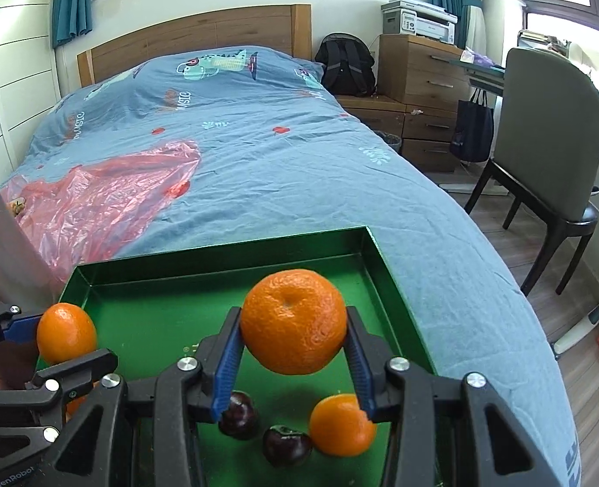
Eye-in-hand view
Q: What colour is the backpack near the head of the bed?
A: Black
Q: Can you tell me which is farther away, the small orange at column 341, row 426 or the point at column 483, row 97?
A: the point at column 483, row 97
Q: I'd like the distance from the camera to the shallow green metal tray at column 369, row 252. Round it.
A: about 23 centimetres
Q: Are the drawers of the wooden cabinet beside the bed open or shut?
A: The drawers are shut.
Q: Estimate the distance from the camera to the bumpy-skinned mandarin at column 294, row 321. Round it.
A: about 9 centimetres
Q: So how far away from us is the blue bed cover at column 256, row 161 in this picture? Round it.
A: about 43 centimetres
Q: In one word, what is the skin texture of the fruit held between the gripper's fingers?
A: Dimpled
